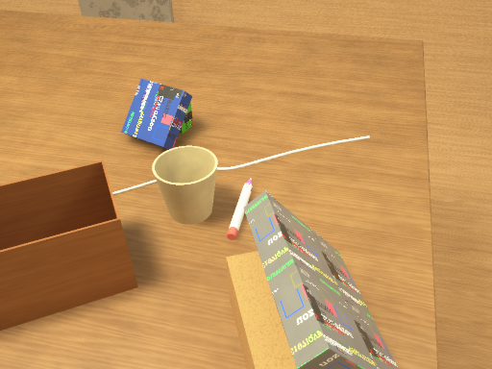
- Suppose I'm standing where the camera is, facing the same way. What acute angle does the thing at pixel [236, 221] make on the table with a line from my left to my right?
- 78°
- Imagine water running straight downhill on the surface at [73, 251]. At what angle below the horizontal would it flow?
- 90°
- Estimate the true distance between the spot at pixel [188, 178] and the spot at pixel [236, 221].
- 9.5 centimeters
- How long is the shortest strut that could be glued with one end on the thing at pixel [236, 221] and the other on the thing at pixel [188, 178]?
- 3.0 centimeters
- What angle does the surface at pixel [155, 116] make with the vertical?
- 45°
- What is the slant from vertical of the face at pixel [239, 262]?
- 90°
